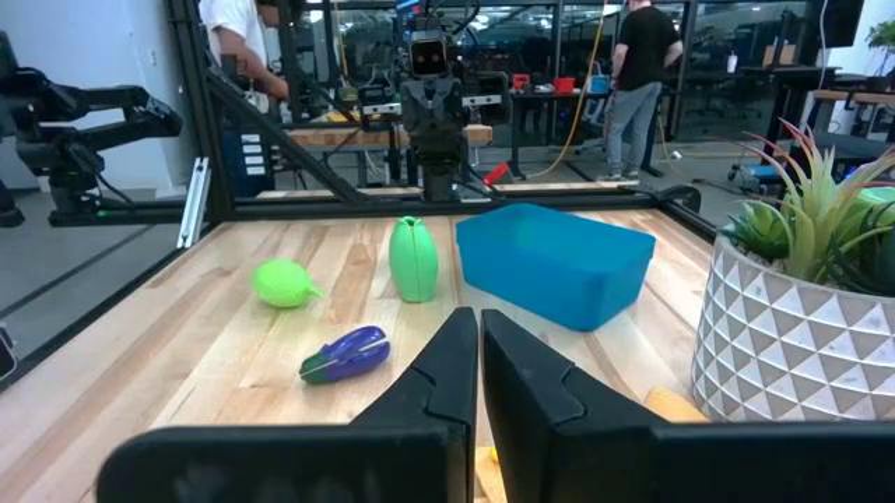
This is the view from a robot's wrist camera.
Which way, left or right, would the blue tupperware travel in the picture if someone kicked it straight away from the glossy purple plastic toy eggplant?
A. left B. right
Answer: B
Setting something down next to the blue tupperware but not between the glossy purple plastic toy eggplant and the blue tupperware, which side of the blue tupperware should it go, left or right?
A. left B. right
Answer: B
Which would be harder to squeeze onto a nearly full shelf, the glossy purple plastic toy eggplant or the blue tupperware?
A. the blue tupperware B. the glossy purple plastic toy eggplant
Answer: A
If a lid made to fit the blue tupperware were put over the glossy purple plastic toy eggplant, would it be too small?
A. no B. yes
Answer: A
